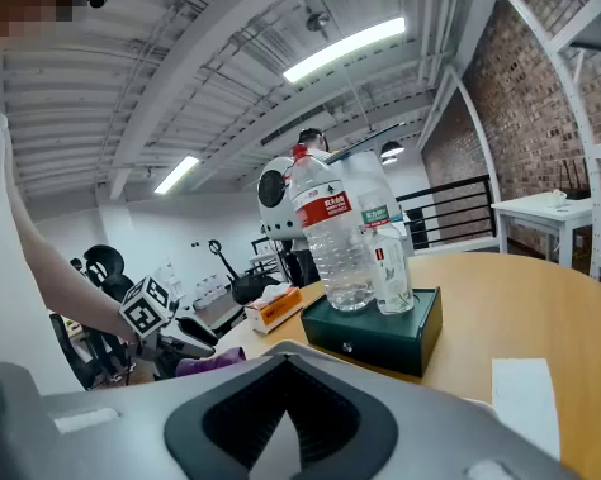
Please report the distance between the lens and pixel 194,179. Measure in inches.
153.7 inches
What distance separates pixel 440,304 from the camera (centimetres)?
28.6 centimetres
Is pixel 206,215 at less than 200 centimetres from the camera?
No
